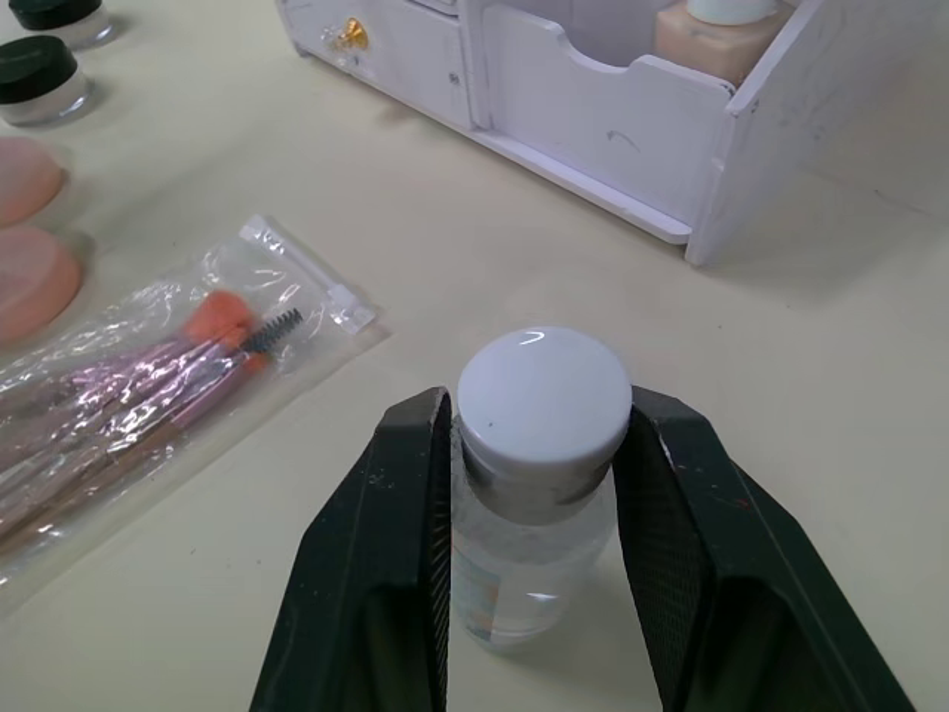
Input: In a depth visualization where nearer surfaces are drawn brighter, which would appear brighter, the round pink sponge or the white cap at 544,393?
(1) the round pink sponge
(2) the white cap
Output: 2
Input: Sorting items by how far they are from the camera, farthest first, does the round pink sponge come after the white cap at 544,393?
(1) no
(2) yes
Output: 1
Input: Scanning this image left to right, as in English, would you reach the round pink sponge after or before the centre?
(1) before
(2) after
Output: 1
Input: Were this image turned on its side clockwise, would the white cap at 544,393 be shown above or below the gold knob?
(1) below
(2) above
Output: 1
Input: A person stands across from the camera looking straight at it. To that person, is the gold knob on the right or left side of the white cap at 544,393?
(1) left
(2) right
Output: 2
